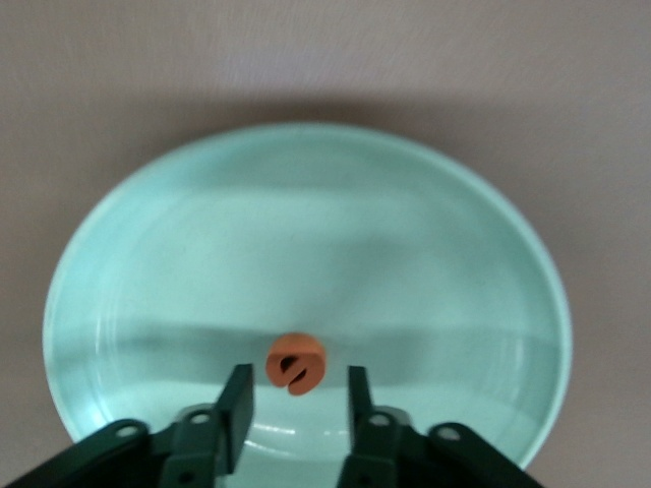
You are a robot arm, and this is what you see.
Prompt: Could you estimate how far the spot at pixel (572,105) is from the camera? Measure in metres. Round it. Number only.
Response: 0.14

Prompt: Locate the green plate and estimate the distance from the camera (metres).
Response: (184,255), 0.15 metres

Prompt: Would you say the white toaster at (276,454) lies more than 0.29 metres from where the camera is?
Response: no white toaster in view

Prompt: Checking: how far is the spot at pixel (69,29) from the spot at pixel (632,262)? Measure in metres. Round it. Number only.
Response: 0.23

